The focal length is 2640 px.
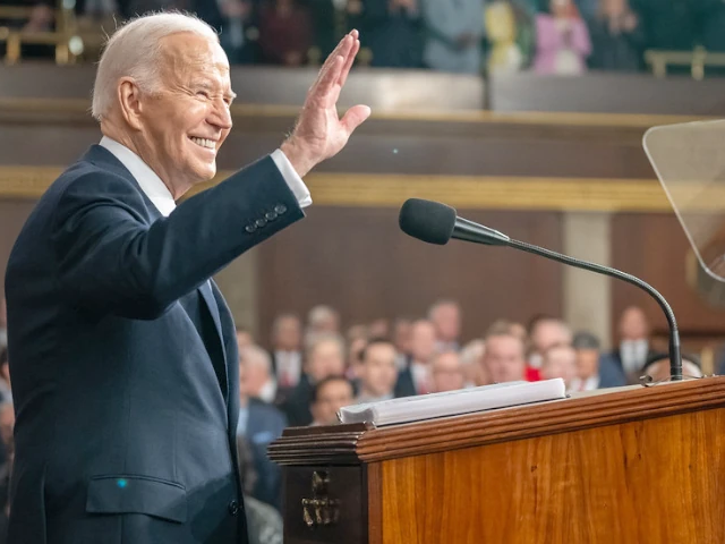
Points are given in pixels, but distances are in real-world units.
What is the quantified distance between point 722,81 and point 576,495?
1540 cm

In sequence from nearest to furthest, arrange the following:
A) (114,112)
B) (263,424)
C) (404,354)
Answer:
(114,112)
(263,424)
(404,354)

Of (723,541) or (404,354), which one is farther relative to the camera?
(404,354)

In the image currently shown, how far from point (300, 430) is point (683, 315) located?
1563cm

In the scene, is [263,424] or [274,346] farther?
[274,346]

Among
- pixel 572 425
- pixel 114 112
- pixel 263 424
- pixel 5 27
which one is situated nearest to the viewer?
pixel 572 425

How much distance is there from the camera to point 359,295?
18.8 m

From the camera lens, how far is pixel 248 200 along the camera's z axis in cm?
361

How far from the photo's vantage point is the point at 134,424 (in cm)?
381

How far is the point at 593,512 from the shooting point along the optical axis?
338 cm

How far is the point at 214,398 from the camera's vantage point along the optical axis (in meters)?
4.07

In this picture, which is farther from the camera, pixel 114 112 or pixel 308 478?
pixel 114 112

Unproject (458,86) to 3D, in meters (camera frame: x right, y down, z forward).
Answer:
(0.66, -1.27, 18.07)

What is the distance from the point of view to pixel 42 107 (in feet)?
57.8

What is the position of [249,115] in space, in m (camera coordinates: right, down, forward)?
(-0.76, -1.06, 17.73)

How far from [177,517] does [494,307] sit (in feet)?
50.4

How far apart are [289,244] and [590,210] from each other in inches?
86.3

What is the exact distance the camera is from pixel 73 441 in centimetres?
381

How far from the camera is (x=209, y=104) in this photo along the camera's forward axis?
430cm

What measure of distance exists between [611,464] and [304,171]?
2.10 feet

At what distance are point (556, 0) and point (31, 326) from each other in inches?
568

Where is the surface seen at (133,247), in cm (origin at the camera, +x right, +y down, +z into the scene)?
(-31, -3, 352)

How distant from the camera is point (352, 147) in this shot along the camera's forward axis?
720 inches
